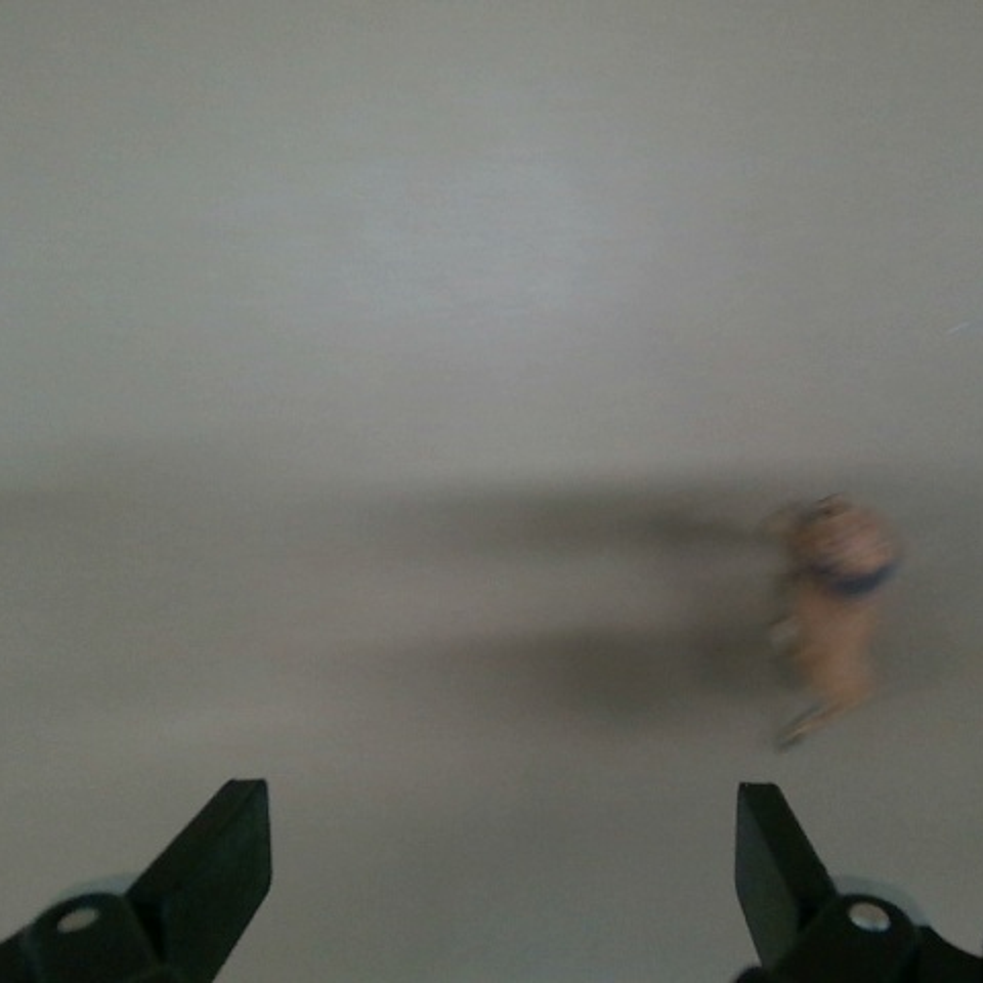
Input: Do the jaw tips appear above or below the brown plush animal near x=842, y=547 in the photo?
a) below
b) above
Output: a
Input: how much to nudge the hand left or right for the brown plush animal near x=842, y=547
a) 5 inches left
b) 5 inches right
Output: b
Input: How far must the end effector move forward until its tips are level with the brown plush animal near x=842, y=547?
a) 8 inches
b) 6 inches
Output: b
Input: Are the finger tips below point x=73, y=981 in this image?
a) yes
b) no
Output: b
